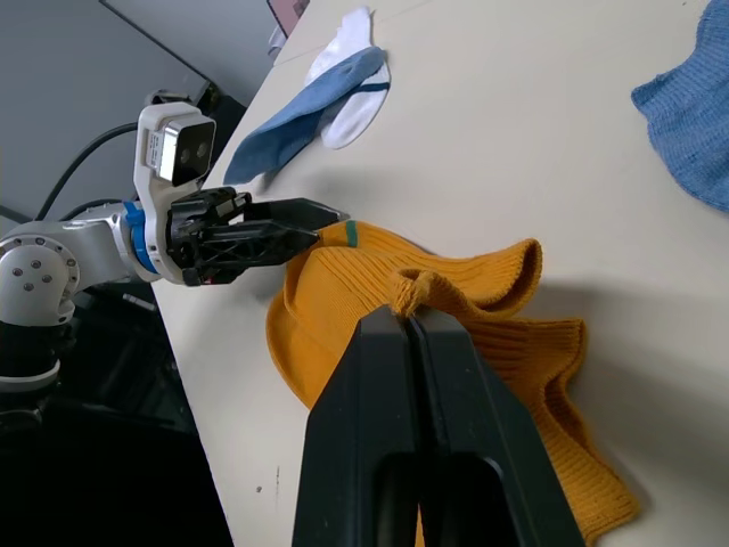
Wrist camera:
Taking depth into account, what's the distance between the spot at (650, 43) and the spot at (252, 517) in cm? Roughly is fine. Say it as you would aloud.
Twenty-nine centimetres.
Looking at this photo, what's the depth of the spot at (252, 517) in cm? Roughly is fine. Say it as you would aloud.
Twenty-four centimetres.
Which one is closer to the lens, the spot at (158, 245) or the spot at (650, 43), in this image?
The spot at (650, 43).
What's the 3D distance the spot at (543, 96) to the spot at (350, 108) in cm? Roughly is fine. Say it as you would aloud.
Nineteen centimetres.
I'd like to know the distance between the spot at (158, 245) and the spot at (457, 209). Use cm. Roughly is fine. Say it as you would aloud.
Nineteen centimetres.
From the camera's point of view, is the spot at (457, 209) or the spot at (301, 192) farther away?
The spot at (301, 192).
